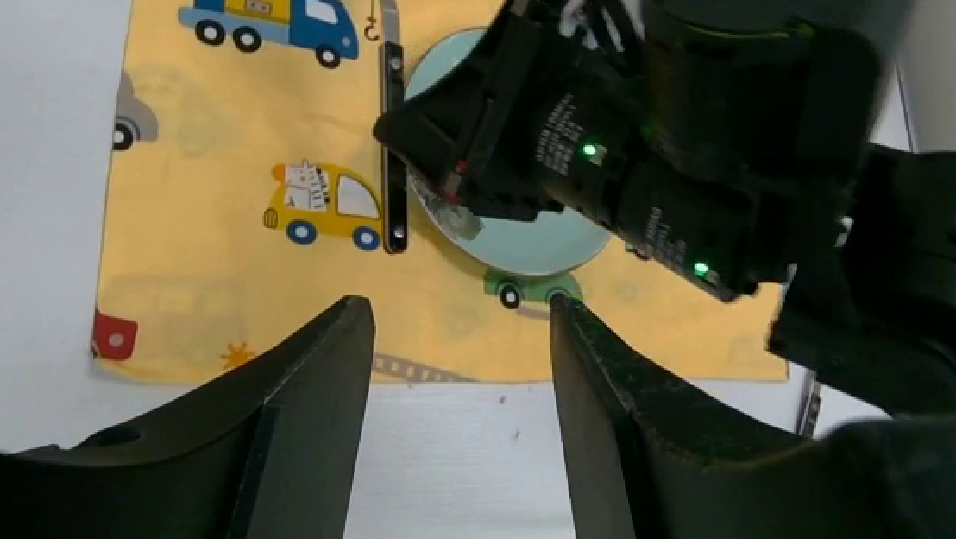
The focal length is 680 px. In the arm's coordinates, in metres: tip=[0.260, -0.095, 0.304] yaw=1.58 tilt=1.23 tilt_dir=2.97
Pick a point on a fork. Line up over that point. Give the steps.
Fork: pixel (387, 71)
Going straight down, the gripper lands at: (249, 395)
Error right in the image ≈ 0.072 m
Error up in the image ≈ 0.228 m
Image right, in the arm's axes = (cos(yaw), sin(yaw)) = (cos(1.58), sin(1.58)) = (-0.009, 1.000)
Image up, in the arm's axes = (-sin(yaw), cos(yaw)) = (-1.000, -0.009)
Move = error right * image right + error up * image up = 0.072 * (-0.009, 1.000) + 0.228 * (-1.000, -0.009) = (-0.229, 0.070) m
New position = tip + move = (0.260, -0.095) + (-0.229, 0.070) = (0.031, -0.025) m
Distance to move = sqrt((-0.229)^2 + 0.070^2) = 0.239 m
Lined up already (within 0.02 m)? 0.239 >= 0.02, so no
